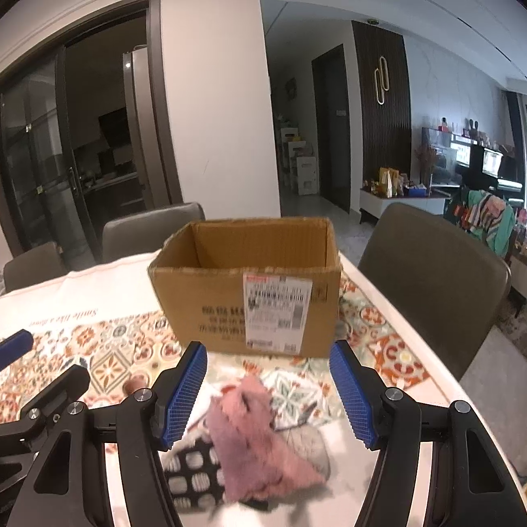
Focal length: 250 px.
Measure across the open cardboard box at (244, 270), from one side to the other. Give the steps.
Actual size ≈ 20.2 cm
Opposite edges: (241, 353), (246, 219)
Size in pixels = √((246 - 241)² + (353 - 219)²) = 134 px
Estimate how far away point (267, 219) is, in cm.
37.5
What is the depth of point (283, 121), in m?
3.555
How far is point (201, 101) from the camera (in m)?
1.083
